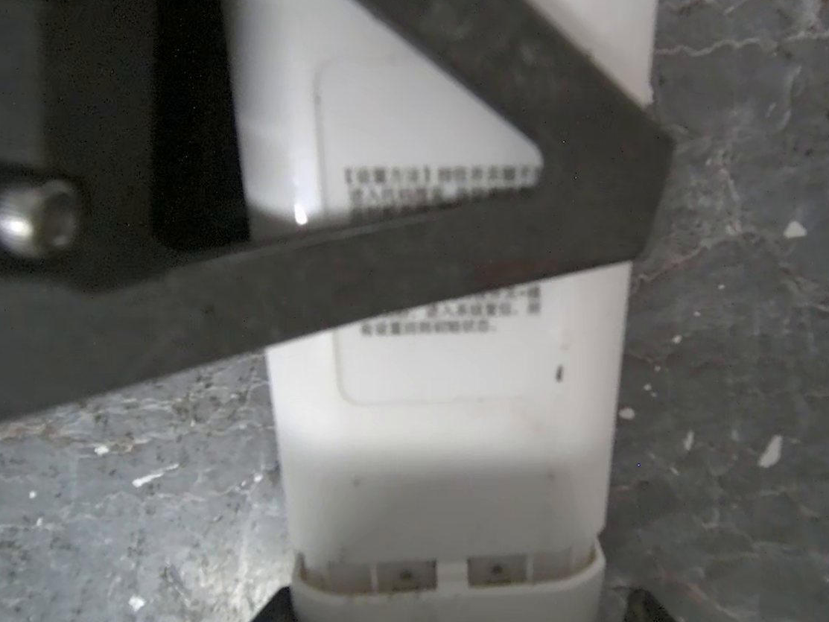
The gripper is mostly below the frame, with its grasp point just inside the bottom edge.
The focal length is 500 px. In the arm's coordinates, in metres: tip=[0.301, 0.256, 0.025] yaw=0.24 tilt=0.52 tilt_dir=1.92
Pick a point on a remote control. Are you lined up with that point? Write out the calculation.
Remote control: pixel (448, 419)
Spot straight below the gripper: (462, 611)
Error right in the picture ≈ 0.000 m
Error up in the picture ≈ 0.036 m
Picture right, in the arm's axes = (cos(yaw), sin(yaw)) = (cos(0.24), sin(0.24)) = (0.971, 0.238)
Picture up, in the arm's axes = (-sin(yaw), cos(yaw)) = (-0.238, 0.971)
Move = error right * picture right + error up * picture up = 0.000 * (0.971, 0.238) + 0.036 * (-0.238, 0.971) = (-0.009, 0.035) m
Goal = tip + move = (0.301, 0.256) + (-0.009, 0.035) = (0.292, 0.291) m
Length of the move = sqrt((-0.009)^2 + 0.035^2) = 0.036 m
Lined up (within 0.02 m)? 0.036 >= 0.02, so no
